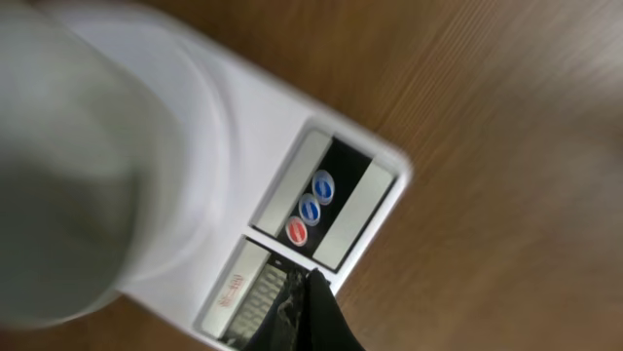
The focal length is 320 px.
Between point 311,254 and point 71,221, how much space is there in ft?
0.437

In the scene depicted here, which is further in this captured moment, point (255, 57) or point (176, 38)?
point (255, 57)

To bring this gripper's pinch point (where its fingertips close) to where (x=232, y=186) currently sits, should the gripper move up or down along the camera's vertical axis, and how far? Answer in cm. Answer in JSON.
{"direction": "up", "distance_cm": 2.8}

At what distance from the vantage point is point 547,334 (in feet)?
0.600

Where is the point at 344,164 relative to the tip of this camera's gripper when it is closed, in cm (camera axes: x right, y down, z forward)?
(1.8, -4.0, 7.5)

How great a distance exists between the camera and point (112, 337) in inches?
8.98

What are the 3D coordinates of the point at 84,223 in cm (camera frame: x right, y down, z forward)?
(-12.5, 2.6, 17.2)

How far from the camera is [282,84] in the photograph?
0.619 feet

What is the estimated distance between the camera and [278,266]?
0.183 metres

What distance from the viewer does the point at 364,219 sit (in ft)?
0.574

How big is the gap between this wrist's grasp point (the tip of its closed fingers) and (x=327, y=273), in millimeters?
90

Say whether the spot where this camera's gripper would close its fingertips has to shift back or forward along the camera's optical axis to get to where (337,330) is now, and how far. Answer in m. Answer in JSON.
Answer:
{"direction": "back", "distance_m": 0.033}

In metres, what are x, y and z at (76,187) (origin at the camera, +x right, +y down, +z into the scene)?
(-0.129, 0.006, 0.171)

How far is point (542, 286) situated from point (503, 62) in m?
0.129

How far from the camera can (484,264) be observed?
184mm

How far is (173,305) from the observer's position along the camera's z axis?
190 millimetres

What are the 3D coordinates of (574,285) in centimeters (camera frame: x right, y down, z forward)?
(14.9, 6.2, 17.8)

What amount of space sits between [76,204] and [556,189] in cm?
26.5

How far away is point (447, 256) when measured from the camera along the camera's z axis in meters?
0.186

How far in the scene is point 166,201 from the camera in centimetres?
16.5

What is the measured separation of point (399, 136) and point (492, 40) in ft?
0.230

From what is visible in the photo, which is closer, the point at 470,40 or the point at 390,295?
the point at 470,40

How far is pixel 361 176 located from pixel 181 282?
0.403 feet

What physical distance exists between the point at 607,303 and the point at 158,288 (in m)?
0.259
